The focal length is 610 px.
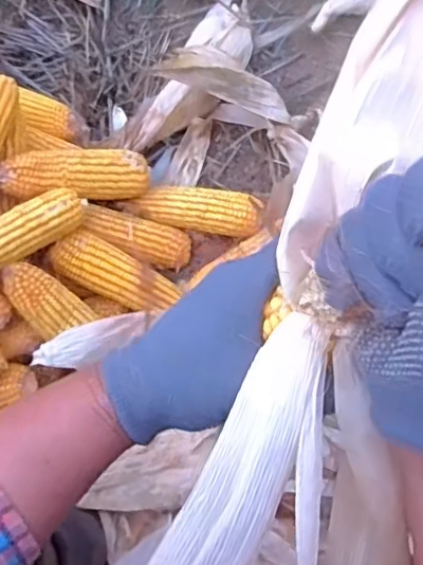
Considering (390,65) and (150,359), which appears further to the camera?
(150,359)

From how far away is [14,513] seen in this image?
30.2 centimetres

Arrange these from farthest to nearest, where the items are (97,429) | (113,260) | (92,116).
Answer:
1. (92,116)
2. (113,260)
3. (97,429)

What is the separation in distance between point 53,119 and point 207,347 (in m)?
0.637

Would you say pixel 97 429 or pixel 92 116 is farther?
pixel 92 116

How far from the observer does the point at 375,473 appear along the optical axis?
0.300m

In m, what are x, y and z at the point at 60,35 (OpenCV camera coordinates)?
(-0.237, -0.389, 0.925)

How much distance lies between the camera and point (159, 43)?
36.73 inches

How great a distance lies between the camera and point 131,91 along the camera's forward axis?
90.0 centimetres

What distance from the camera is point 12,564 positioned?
30.6 cm

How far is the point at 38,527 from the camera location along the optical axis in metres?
0.310

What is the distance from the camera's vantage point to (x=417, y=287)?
231mm

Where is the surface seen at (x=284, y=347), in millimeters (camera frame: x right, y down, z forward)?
(34, 29, 283)

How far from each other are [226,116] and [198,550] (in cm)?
71.4

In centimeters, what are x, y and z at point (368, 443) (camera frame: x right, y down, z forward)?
(7.5, 7.5, 29.7)

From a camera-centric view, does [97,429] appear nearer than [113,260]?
Yes

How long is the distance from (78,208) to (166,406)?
46.0 cm

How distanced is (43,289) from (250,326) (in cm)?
43.7

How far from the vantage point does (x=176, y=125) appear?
2.824ft

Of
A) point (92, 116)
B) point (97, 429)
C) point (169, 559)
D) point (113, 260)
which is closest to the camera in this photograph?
point (169, 559)

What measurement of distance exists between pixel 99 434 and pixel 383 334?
0.149m

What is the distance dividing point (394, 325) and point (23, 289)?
0.517 m

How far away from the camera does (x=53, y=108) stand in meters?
0.843
